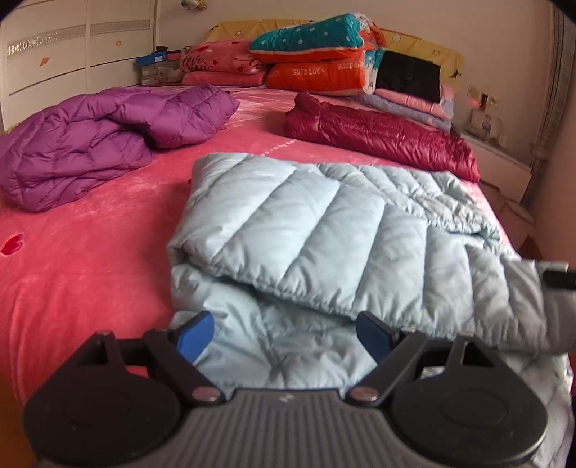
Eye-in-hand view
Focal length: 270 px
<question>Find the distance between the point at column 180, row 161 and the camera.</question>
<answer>40.3 cm.</answer>
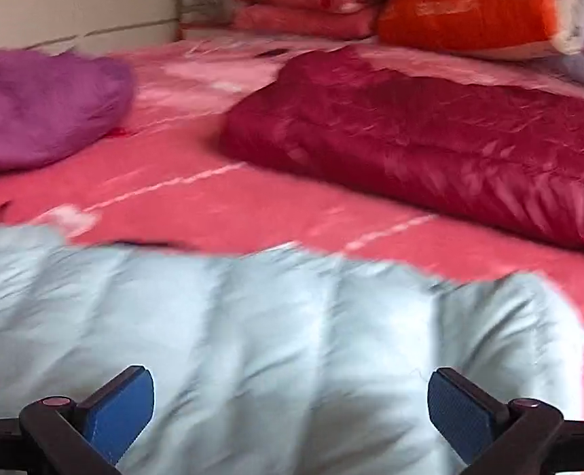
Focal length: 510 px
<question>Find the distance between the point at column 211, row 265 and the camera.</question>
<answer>25.3 cm.</answer>
